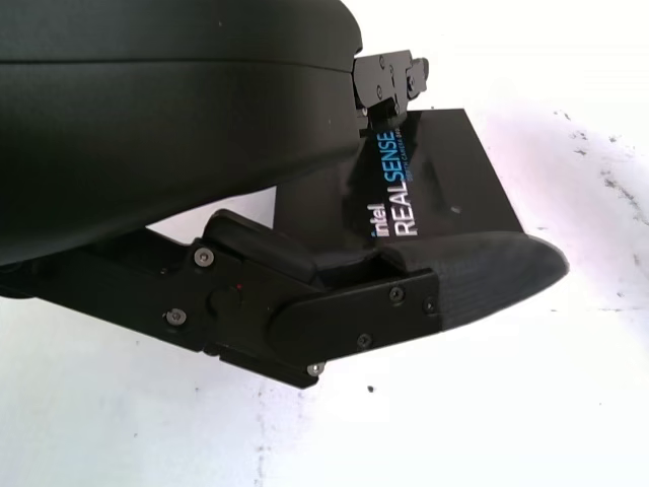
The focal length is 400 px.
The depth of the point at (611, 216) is 22.7 cm.
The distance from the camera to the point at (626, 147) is 26.2 cm.
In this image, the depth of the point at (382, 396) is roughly 17.3 cm.
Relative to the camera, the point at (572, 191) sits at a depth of 23.6 cm.
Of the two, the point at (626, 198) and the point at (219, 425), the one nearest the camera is the point at (219, 425).
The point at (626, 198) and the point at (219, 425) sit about 25.7 cm from each other.
